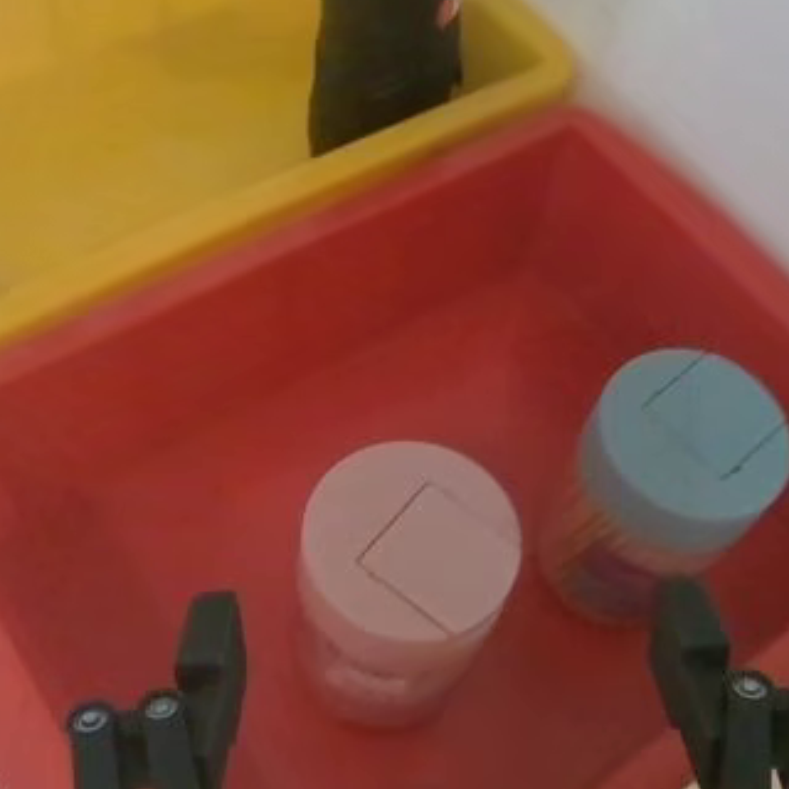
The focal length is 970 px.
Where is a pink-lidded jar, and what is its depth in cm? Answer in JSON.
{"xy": [408, 531], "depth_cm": 21.4}
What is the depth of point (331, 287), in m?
0.30
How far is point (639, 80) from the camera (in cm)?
31.1
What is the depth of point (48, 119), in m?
0.38
